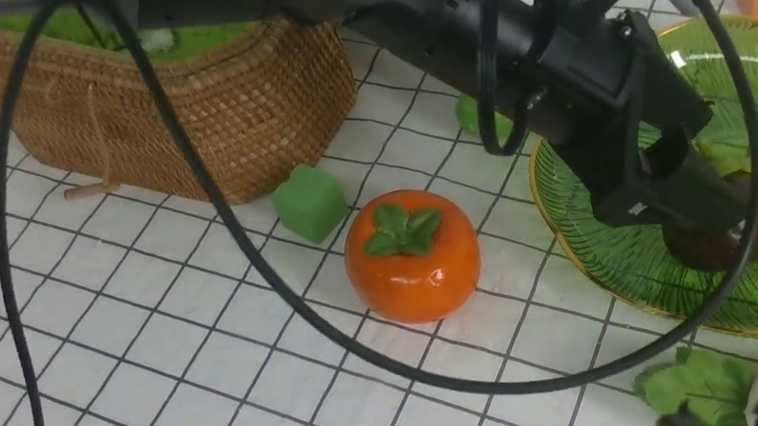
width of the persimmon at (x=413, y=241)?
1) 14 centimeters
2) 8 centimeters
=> 2
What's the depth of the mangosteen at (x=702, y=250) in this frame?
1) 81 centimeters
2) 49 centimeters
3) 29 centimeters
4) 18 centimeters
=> 2
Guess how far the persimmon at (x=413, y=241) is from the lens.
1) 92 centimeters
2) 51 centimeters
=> 2
